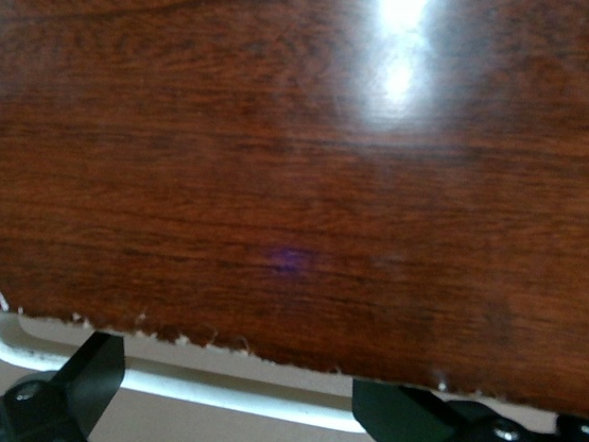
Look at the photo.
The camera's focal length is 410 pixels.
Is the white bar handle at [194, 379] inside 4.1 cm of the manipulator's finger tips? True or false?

True

